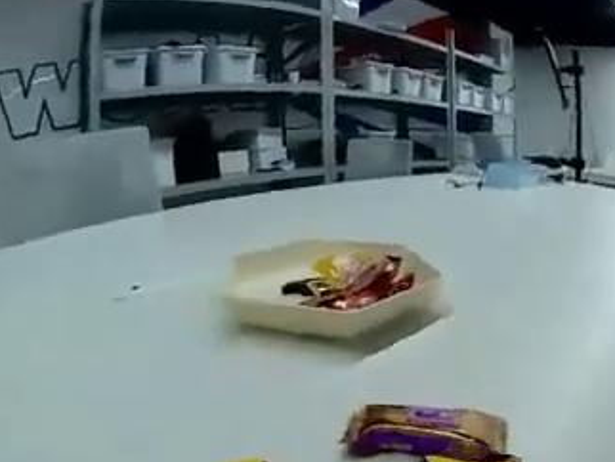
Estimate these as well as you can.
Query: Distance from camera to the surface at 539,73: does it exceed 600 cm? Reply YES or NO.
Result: NO
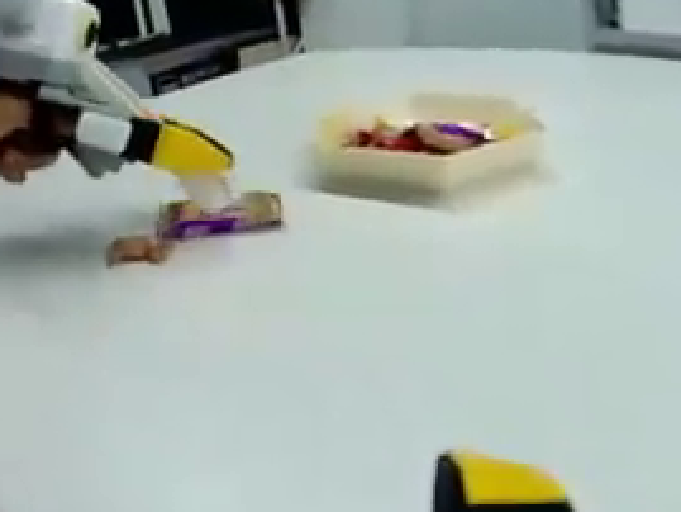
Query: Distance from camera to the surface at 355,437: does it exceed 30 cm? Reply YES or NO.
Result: NO
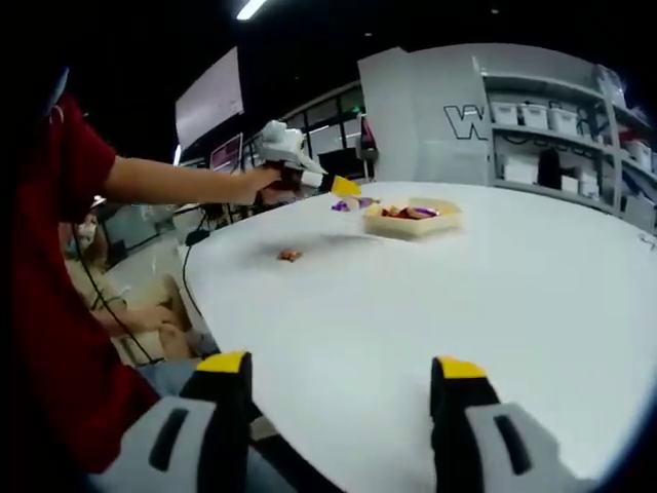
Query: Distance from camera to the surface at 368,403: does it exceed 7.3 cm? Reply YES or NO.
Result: YES
